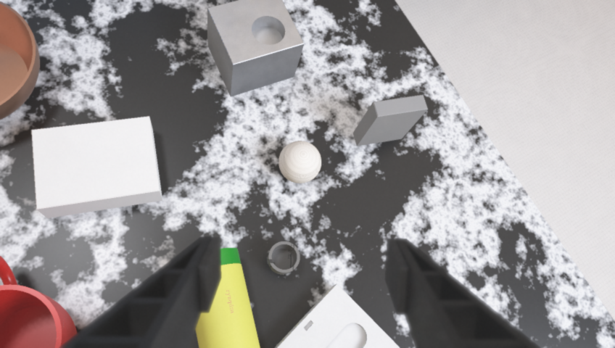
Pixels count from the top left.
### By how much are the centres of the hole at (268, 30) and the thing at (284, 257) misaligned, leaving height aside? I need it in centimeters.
22.3 cm

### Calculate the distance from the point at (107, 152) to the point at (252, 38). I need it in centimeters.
17.8 cm

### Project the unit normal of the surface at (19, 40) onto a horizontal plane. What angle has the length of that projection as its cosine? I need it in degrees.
33°

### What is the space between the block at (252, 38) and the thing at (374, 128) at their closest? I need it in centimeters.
9.3 cm

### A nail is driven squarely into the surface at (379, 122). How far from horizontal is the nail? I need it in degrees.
0°

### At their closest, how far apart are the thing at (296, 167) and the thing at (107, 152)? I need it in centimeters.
11.9 cm

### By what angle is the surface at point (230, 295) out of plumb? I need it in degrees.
69°

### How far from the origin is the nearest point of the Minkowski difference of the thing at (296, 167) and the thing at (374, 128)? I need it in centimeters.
5.2 cm

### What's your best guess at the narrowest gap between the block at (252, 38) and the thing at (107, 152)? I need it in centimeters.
9.0 cm

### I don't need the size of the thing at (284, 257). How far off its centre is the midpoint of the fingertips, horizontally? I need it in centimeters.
7.3 cm

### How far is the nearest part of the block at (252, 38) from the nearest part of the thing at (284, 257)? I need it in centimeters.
17.2 cm

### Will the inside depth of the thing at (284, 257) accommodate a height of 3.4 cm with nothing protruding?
nope

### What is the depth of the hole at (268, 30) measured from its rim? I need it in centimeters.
1.8 cm

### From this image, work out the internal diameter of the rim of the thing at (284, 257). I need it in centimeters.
2.5 cm

